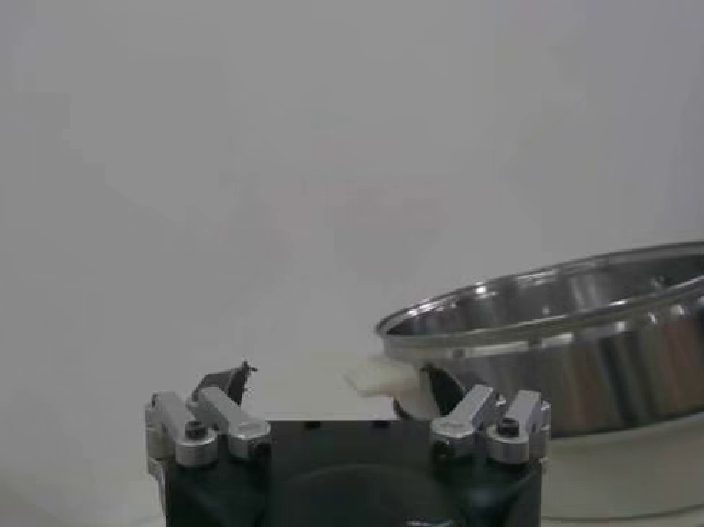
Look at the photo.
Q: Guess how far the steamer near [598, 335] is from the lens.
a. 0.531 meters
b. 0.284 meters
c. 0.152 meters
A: b.
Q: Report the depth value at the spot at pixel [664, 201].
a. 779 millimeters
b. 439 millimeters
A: a.
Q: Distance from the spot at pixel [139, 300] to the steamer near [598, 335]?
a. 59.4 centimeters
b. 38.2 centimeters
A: a.
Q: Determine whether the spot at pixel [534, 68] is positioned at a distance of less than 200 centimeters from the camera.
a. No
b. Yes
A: b.
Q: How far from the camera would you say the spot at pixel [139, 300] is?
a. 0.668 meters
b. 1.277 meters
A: a.
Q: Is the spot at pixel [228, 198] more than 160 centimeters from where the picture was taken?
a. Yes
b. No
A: b.
